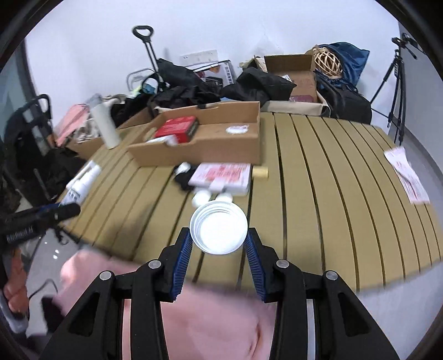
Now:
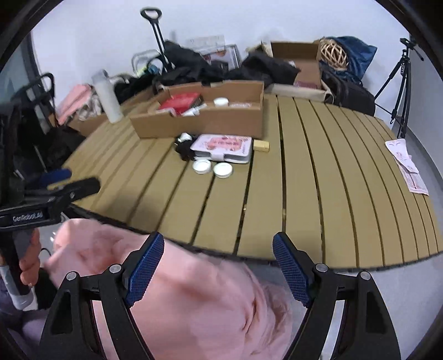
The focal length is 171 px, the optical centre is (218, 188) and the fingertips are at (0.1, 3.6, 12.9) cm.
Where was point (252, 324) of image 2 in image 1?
[256, 349]
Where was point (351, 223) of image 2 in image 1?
[351, 244]
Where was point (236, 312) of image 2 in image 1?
[240, 338]
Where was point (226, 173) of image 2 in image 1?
[226, 205]
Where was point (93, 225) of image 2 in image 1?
[100, 260]
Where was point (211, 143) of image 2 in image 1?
[210, 175]
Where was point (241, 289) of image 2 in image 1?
[244, 319]
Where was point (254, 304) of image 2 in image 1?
[258, 330]
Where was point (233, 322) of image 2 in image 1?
[238, 348]
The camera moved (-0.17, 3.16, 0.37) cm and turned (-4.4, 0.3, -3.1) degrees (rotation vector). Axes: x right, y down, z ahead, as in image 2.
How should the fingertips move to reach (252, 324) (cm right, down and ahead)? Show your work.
Match in image 1: (256, 349)
Lens distortion: too large to triangulate
Depth ~ 15.0 cm
Right of the camera ~ 3.9 cm
Down from the camera ~ 16.0 cm
From the fingertips = (right, down, depth) - fingertips = (3.9, 16.0, 15.0) - (0.1, 3.6, 12.9) = (3.8, 12.4, 2.1) cm
Is that point where the fingertips would close? no
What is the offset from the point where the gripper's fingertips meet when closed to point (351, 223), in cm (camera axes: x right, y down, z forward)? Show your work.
Match in image 1: (351, 244)
Lens distortion: too large to triangulate
Depth ~ 19.5 cm
Right of the camera ~ 20.0 cm
Down from the camera ~ 5.3 cm
From the fingertips = (right, down, depth) - fingertips = (20.0, 5.3, 19.5) - (0.1, 3.6, 12.9) = (19.9, 1.7, 6.6) cm
Is that point where the fingertips would close? no
